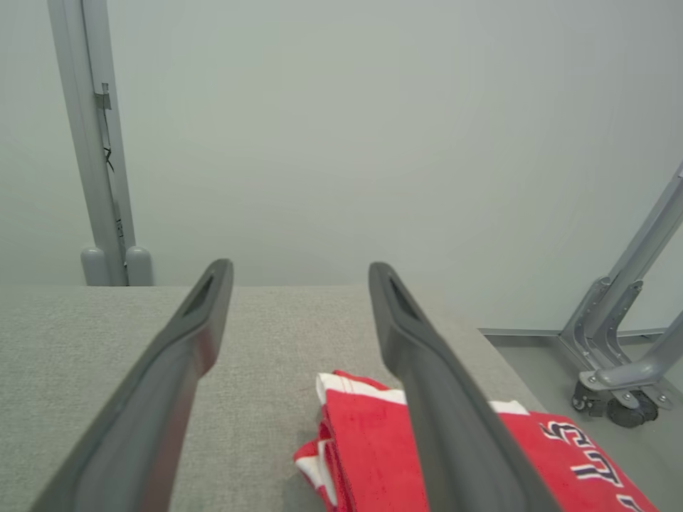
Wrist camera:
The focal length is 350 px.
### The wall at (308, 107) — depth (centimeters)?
52.0

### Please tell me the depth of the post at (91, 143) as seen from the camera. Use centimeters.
47.0

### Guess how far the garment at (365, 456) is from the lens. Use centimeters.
15.6

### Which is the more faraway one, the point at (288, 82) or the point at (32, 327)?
point at (288, 82)

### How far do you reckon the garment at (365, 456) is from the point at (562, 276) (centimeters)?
82.9

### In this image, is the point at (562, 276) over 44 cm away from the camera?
Yes

